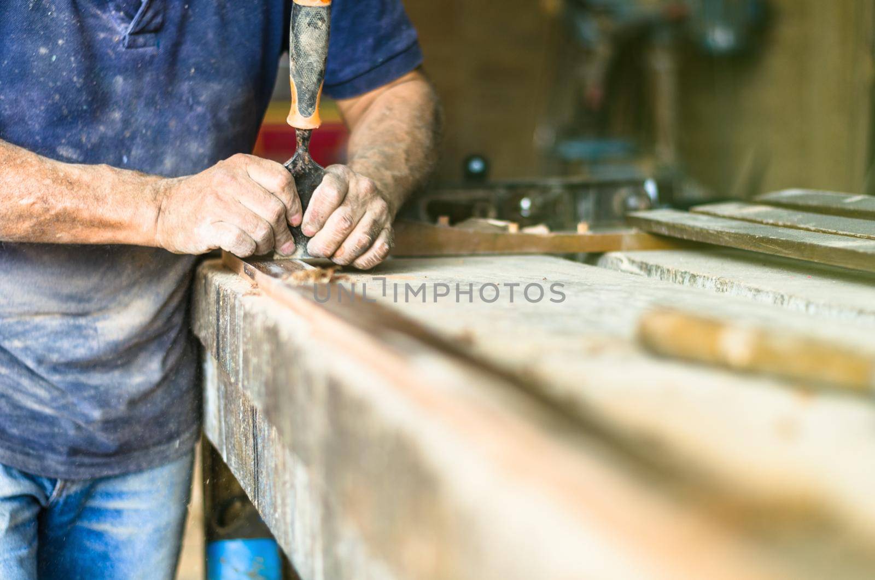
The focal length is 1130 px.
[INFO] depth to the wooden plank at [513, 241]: 1.2 m.
